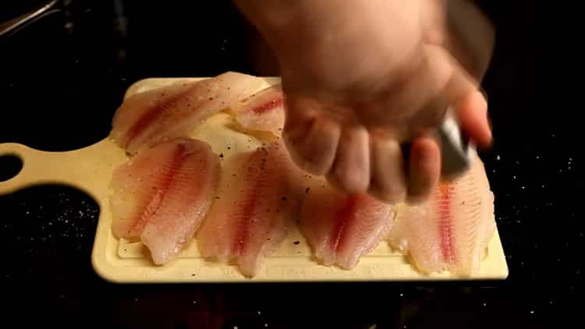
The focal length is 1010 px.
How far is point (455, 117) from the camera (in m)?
0.745
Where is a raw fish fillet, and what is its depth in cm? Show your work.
Pixel: (177, 109)
Endpoints: (110, 134), (258, 78)
Apparent size = sqrt((258 - 110)^2 + (134 - 78)^2) = 158 px
Actual size ≈ 15.0 cm
Distance from the camera = focal length * actual size / apparent size = 1010 * 15.0 / 158 = 95.9 cm
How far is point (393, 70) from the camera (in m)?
0.689
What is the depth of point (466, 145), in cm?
77.3
